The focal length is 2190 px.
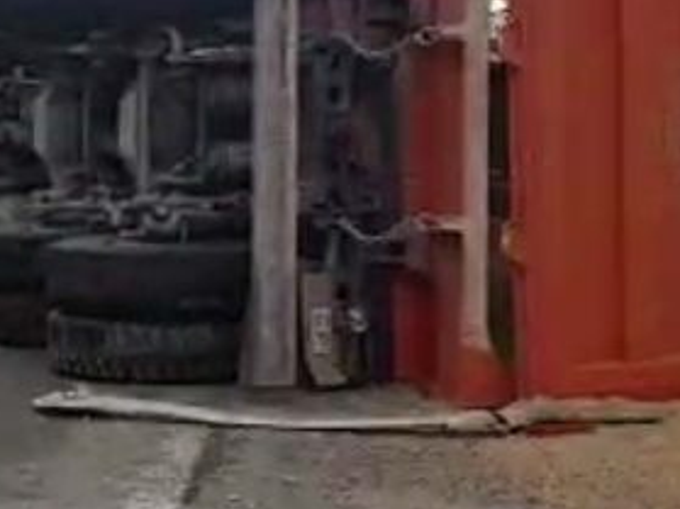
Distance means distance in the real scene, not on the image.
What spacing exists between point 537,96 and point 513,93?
10cm

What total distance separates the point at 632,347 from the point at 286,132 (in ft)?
5.03

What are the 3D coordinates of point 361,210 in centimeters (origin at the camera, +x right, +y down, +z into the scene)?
(9, -17, 869)

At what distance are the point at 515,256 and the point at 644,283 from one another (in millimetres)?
523

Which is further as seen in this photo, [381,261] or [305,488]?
[381,261]

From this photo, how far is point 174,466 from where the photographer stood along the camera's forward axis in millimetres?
7019

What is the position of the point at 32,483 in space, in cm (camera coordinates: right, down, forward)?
(-94, 70, 665)

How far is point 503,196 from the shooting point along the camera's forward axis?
8.19 meters

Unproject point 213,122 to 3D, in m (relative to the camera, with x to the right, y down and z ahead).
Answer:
(-0.53, -0.56, 9.21)

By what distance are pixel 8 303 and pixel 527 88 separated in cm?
325

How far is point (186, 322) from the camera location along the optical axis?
28.1 ft

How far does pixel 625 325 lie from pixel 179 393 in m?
1.71

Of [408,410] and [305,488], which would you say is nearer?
[305,488]

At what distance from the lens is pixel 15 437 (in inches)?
296

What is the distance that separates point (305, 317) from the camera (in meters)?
8.56

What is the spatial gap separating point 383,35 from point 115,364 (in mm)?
1682

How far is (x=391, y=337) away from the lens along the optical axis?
8.77 m

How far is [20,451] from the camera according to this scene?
23.7 ft

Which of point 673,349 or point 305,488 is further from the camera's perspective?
point 673,349

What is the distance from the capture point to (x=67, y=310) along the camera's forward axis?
878cm

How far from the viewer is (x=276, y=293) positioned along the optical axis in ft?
27.9
